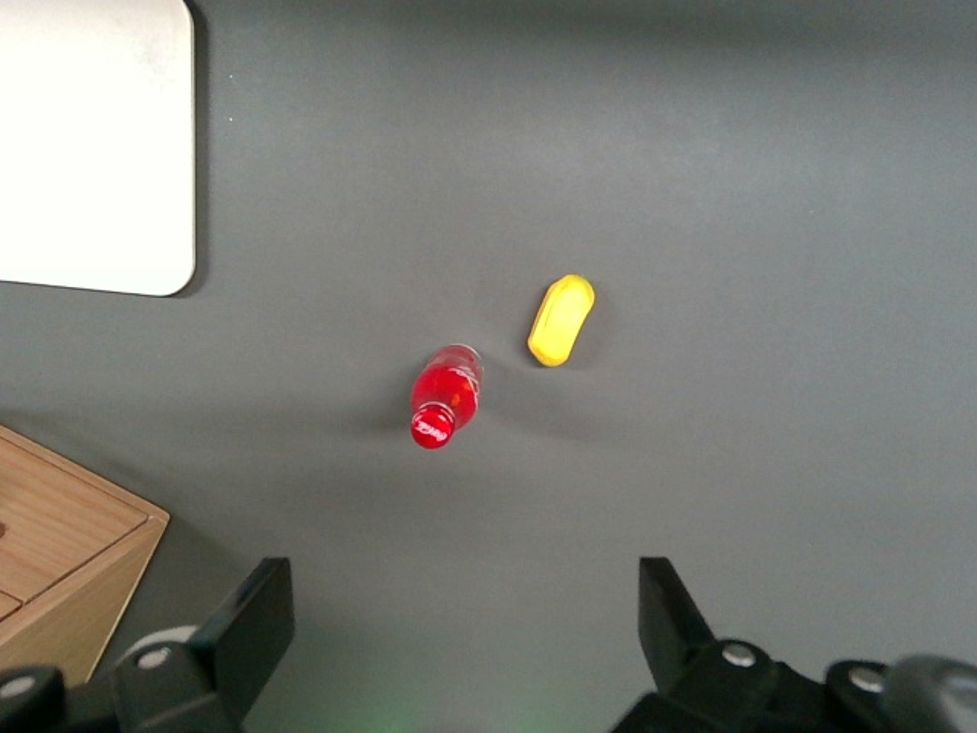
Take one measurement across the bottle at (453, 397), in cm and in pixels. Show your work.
Physical size ≈ 5.0 cm
Edge pixels: (413, 391), (476, 401)
Size in the image = √((476 − 413)² + (401 − 391)²) = 64 px
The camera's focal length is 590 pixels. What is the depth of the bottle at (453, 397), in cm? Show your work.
Distance from the camera = focal length × physical size ÷ size in the image = 590 × 5.0 ÷ 64 = 46.1 cm
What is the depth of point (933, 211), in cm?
53.1
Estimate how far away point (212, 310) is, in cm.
55.4
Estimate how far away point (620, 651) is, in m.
0.624
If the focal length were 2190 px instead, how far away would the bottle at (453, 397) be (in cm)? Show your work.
Distance from the camera = focal length × physical size ÷ size in the image = 2190 × 5.0 ÷ 64 = 171.1 cm
